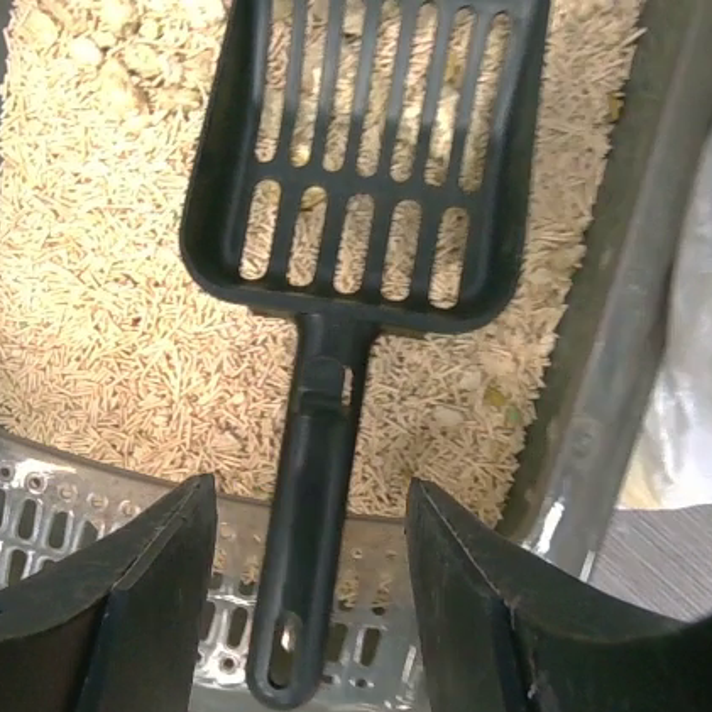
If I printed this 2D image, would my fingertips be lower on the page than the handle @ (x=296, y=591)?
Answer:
No
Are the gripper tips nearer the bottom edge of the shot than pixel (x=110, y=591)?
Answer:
No
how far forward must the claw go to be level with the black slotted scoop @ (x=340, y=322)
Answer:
Approx. 6.2 centimeters
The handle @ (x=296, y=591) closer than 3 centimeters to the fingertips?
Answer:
No
